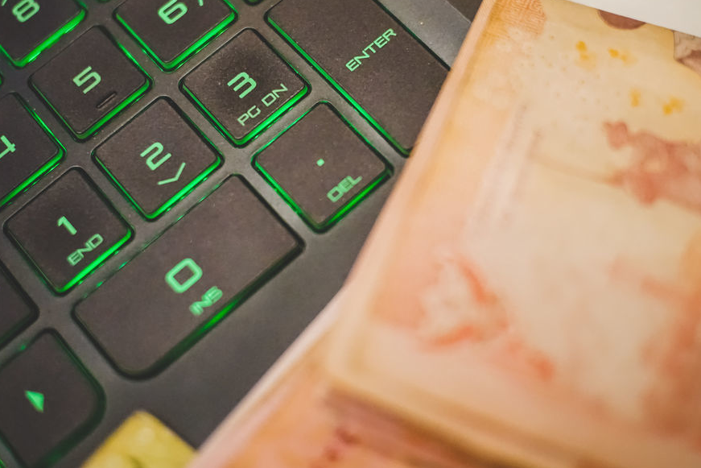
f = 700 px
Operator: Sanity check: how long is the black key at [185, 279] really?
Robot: 3.1 cm
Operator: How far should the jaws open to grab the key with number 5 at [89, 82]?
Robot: 1.5 cm
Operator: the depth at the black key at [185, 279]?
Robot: 10.0 cm
